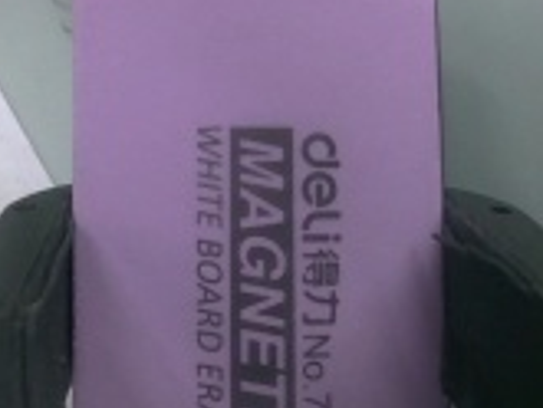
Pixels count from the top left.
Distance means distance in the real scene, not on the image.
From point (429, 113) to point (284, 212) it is 2cm.
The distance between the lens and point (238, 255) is 8cm.
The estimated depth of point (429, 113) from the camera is 9cm.
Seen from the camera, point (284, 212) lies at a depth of 8cm.
